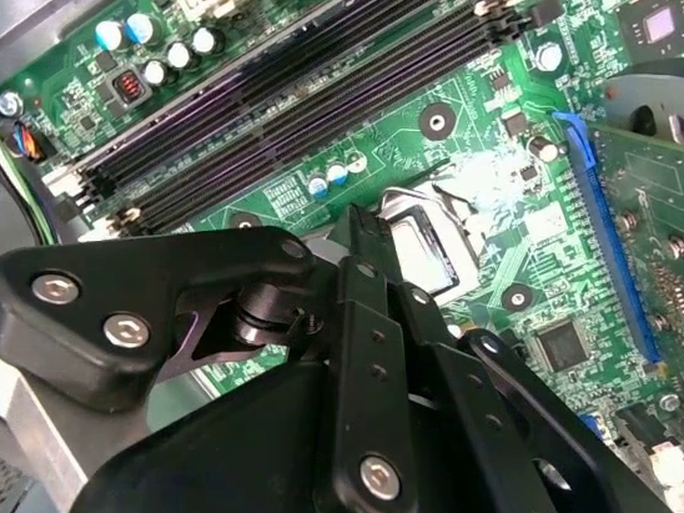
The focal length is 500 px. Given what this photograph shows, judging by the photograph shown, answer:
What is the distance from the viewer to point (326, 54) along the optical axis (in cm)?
15.2

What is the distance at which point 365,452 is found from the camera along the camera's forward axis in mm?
66

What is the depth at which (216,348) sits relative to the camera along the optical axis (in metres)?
0.105

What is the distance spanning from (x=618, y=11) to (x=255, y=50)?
0.367 ft

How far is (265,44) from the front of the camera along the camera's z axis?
129 millimetres

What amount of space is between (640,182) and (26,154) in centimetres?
18.2

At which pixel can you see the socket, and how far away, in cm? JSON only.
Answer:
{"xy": [432, 252], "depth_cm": 17.9}

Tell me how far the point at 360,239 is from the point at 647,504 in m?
0.089

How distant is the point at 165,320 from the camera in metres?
0.077

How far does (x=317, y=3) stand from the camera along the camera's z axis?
0.150 metres

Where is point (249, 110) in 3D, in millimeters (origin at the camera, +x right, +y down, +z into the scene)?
(-29, -46, 156)

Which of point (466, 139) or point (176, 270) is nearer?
point (176, 270)

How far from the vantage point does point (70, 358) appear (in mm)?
65

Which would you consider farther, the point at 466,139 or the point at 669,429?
the point at 669,429

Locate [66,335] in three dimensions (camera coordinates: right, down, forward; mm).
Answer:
(-38, 11, 65)

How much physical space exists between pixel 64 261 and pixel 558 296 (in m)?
0.173

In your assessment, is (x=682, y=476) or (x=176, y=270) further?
(x=682, y=476)

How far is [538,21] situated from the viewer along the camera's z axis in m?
0.136
